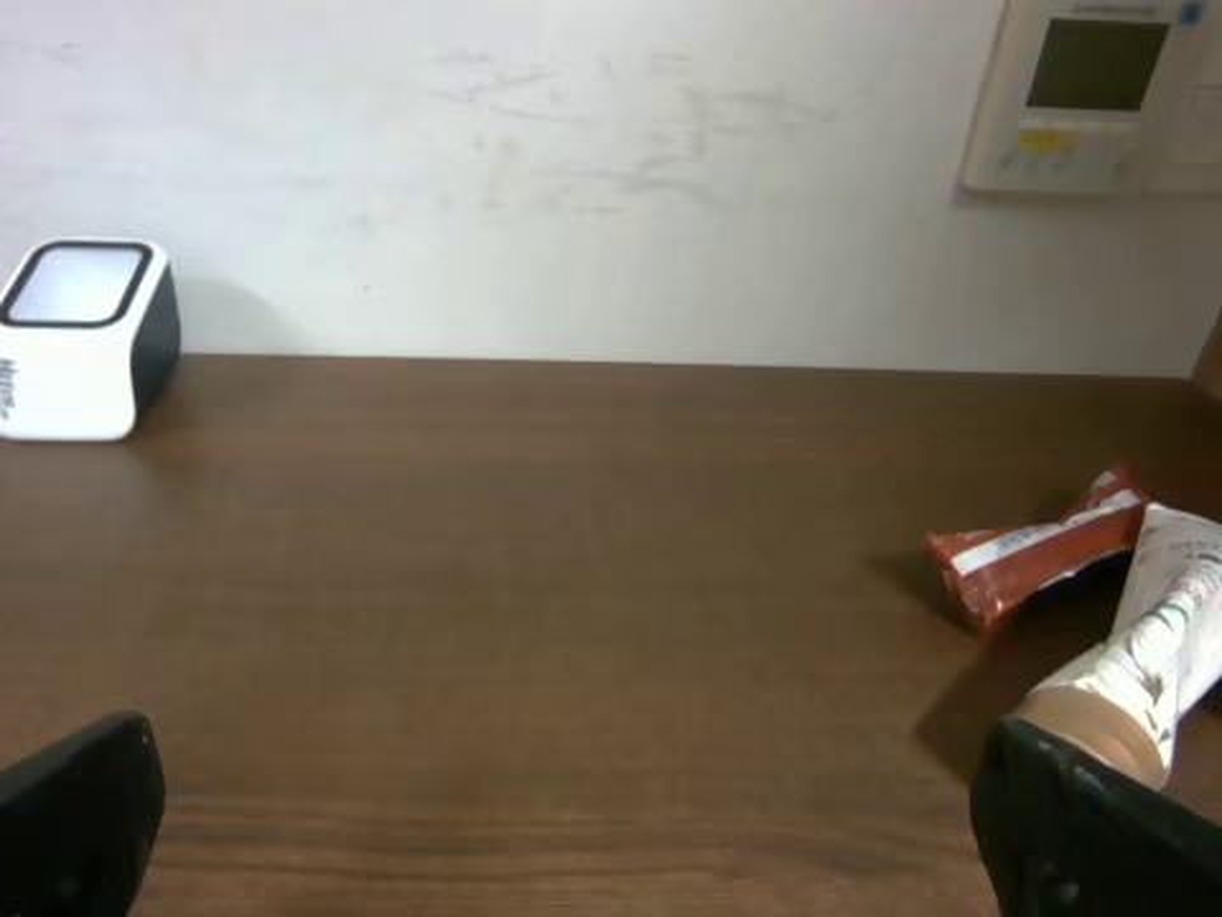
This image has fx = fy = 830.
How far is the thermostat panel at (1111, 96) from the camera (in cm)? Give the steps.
Physical size ≈ 13.5 cm
Opposite edges: (981, 96), (1182, 96)
Size in the image = 1182 - 981 = 201 px
Distance from the camera = focal length × physical size / size in the image = 830 × 13.5 / 201 = 55.7 cm
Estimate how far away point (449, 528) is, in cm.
43.1
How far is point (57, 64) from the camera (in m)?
0.519
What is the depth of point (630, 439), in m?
0.526
